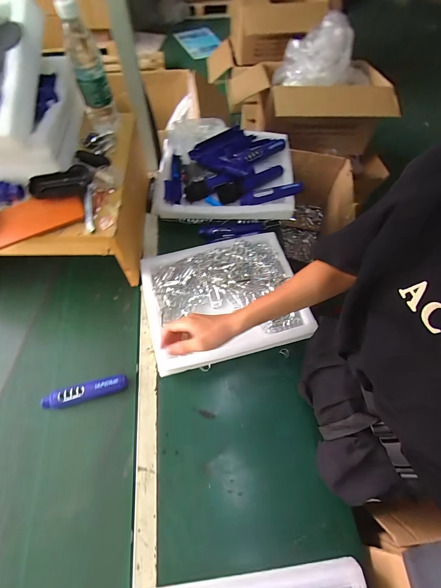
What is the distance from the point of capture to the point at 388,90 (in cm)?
132.5

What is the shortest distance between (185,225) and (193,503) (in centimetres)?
63.5

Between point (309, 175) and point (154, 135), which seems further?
point (309, 175)

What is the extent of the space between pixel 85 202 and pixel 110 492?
21.87 inches

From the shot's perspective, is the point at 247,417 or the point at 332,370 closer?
the point at 332,370

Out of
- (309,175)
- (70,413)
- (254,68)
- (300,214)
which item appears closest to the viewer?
(70,413)

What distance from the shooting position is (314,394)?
55.5cm

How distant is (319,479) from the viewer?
551mm

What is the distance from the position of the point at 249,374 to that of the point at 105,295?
40.0 centimetres

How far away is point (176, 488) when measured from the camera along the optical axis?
530 mm

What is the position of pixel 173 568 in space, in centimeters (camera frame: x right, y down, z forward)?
(-7.9, 45.6, 48.3)

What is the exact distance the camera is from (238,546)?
1.649 ft

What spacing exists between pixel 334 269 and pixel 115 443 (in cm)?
53.5

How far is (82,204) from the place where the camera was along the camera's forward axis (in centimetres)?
54.8

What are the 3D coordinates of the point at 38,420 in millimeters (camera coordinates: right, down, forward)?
(-365, 254, 571)

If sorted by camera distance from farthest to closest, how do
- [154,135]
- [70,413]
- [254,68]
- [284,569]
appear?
[254,68], [154,135], [70,413], [284,569]

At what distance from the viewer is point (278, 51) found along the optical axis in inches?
79.51

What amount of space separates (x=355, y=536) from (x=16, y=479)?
2.053ft

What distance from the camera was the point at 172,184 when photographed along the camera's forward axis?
2.453ft

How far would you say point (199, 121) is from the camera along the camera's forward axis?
0.833 metres

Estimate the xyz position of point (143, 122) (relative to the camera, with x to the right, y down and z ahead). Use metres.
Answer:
(-0.233, -0.515, 0.848)

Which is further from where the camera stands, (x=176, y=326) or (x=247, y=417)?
(x=247, y=417)

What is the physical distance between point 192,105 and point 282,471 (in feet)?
4.110
